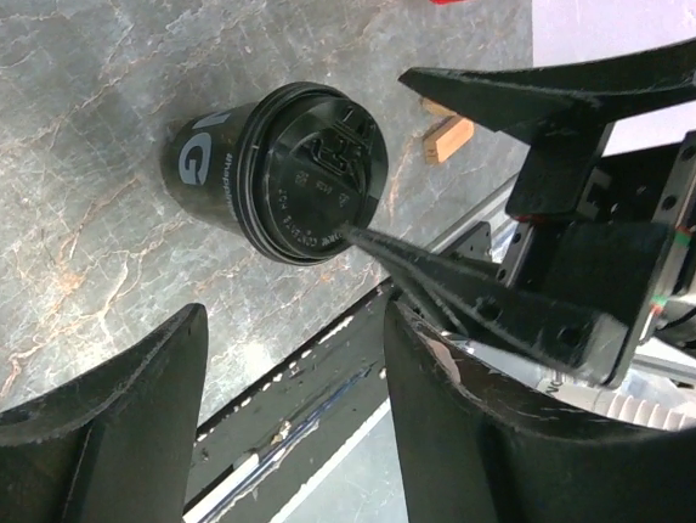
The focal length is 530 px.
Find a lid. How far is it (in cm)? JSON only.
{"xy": [322, 173], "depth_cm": 24.5}
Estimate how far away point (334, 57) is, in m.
0.399
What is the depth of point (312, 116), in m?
0.237
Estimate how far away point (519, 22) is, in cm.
61.8
